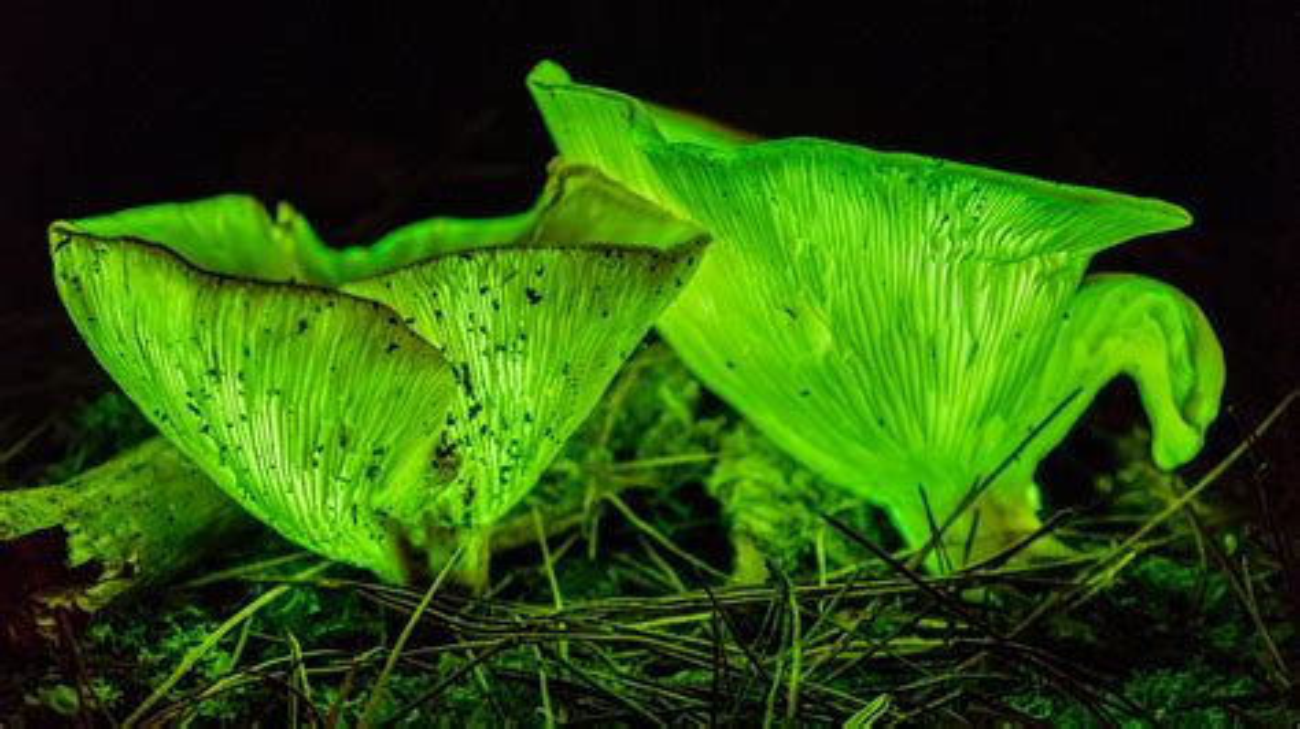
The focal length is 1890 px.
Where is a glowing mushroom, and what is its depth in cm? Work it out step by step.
Location: (903, 311)
Edge pixels: (530, 86), (1199, 437)
Size in pixels = √((1199 - 530)² + (437 - 86)²) = 755 px
Real size ≈ 16.0 cm
Depth = focal length · real size / size in pixels = 1890 · 16.0 / 755 = 40.1 cm
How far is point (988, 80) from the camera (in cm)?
52.9
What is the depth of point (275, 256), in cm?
43.3
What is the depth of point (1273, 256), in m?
0.50
